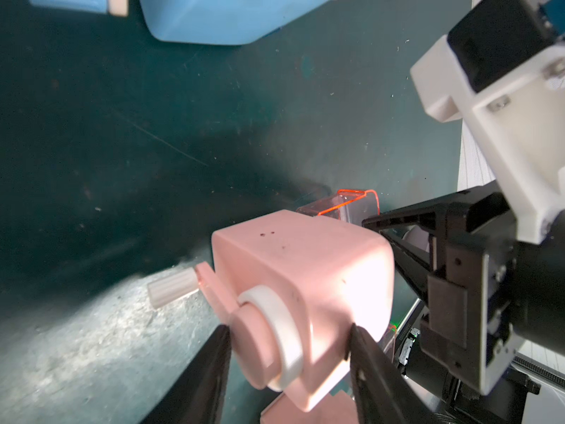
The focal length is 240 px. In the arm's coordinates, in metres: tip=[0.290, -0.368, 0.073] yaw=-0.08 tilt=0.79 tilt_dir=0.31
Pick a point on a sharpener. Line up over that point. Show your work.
Sharpener: pixel (304, 279)
Where the gripper would land: (290, 341)
Error right in the picture ≈ 0.000 m
Error up in the picture ≈ 0.029 m
Picture right, in the arm's axes = (cos(yaw), sin(yaw)) = (cos(-0.08), sin(-0.08)) = (0.997, -0.080)
Picture up, in the arm's axes = (-sin(yaw), cos(yaw)) = (0.080, 0.997)
Move = error right · picture right + error up · picture up = 0.000 · (0.997, -0.080) + 0.029 · (0.080, 0.997) = (0.002, 0.029) m
Goal = tip + move = (0.290, -0.368) + (0.002, 0.029) = (0.292, -0.339) m
Length of the move = √(0.002² + 0.029²) = 0.029 m
Lined up before the move (within 0.02 m)? 0.029 ≥ 0.02, so no
